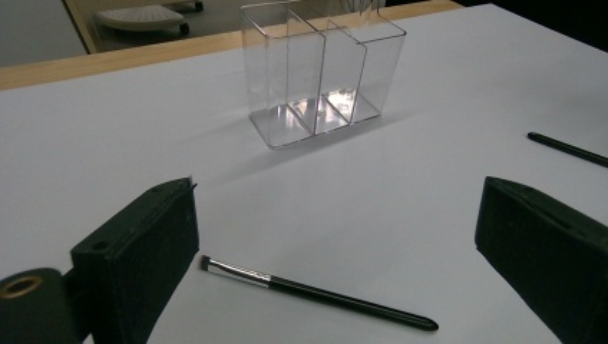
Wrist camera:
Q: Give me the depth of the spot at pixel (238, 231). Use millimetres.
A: About 219 millimeters.
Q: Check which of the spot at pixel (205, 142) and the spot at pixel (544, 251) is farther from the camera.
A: The spot at pixel (205, 142).
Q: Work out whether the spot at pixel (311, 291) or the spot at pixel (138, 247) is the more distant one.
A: The spot at pixel (311, 291).
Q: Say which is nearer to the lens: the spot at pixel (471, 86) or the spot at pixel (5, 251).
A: The spot at pixel (5, 251).
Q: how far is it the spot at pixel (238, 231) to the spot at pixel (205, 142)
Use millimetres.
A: About 100 millimeters.
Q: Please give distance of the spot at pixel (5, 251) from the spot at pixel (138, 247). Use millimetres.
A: About 207 millimeters.
